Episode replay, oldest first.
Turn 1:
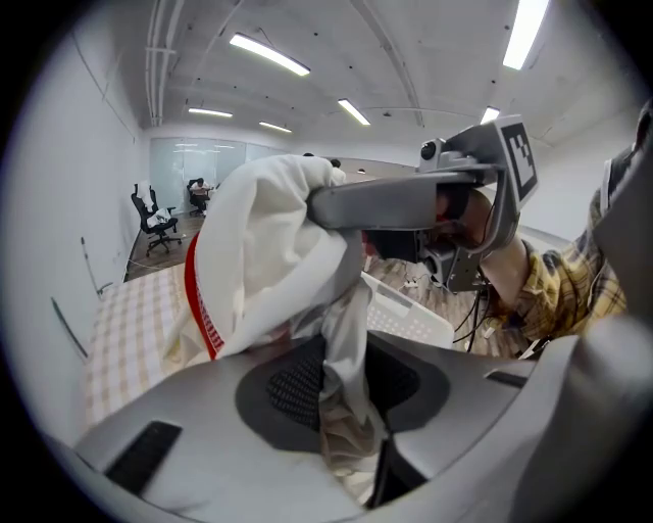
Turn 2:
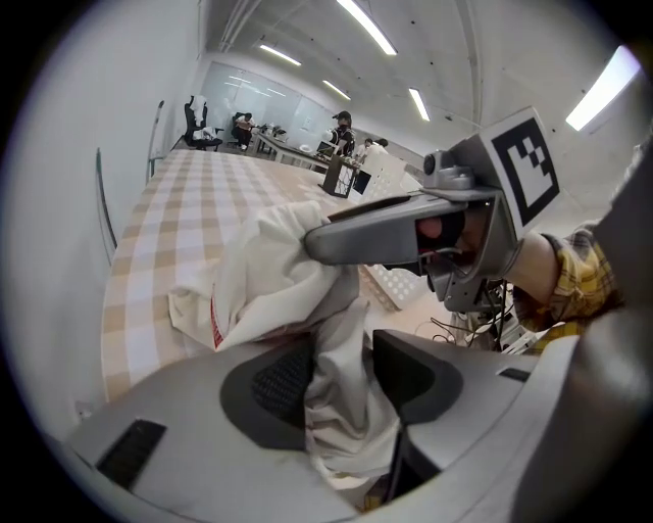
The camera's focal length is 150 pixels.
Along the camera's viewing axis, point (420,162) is 3.8 m out.
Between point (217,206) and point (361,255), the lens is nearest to point (361,255).
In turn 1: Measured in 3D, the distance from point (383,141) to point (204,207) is 5.2 m.
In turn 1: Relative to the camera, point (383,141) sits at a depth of 3.6 m.
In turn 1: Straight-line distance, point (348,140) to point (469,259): 5.2 m.
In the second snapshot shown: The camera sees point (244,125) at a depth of 2.9 m.
